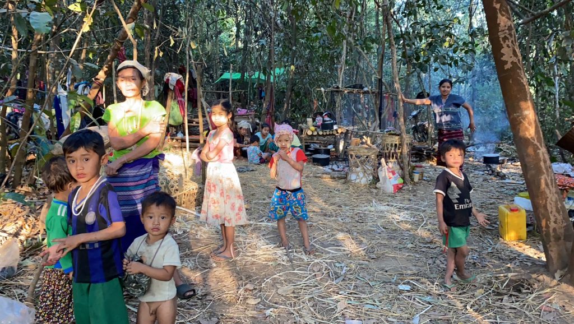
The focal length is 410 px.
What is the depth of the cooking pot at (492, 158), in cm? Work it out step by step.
Endpoints: (482, 158), (499, 158)
Physical span ≈ 33.2 cm
Span in pixels = 499 - 482 = 17 px
Depth = focal length × physical span / span in pixels = 410 × 33.2 / 17 = 800.7 cm
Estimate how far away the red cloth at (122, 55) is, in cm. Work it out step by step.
Endpoints: (121, 47), (123, 61)
Physical span ≈ 27.0 cm
Span in pixels = √((123 - 121)² + (61 - 47)²) = 14 px
Depth = focal length × physical span / span in pixels = 410 × 27.0 / 14 = 790.7 cm
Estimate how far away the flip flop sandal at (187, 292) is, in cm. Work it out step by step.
Endpoints: (176, 292), (196, 292)
Physical span ≈ 15.4 cm
Span in pixels = 196 - 176 = 20 px
Depth = focal length × physical span / span in pixels = 410 × 15.4 / 20 = 315.7 cm
